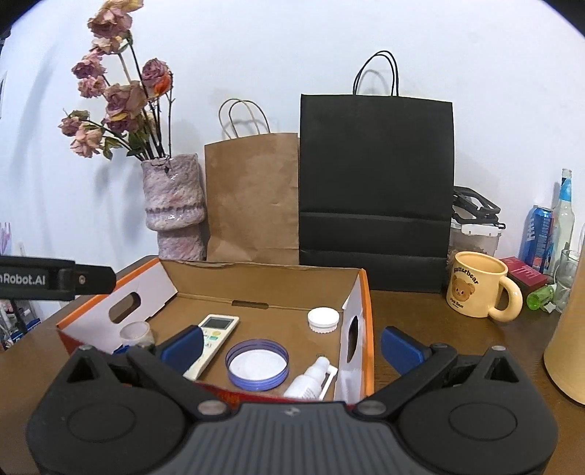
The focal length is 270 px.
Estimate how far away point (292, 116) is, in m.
0.488
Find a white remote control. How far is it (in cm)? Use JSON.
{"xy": [214, 342], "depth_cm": 29.4}
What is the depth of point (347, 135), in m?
0.387
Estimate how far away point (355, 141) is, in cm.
38.7
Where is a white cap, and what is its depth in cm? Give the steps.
Pixel: (324, 320)
Edges: (307, 320), (339, 320)
Apparent size = 339 - 307 = 32 px
Physical size ≈ 4.1 cm
Distance = focal length * physical size / apparent size = 270 * 4.1 / 32 = 34.6 cm
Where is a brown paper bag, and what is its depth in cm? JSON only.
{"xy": [252, 197], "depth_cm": 49.6}
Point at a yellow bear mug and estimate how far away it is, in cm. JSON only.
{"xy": [479, 291], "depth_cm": 33.1}
